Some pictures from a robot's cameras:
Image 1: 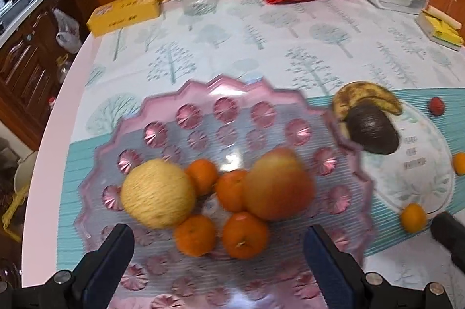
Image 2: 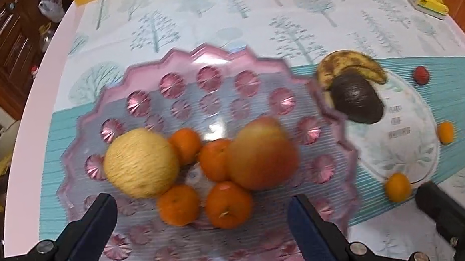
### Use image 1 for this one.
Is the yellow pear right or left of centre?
left

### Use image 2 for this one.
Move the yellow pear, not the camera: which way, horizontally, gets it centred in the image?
right

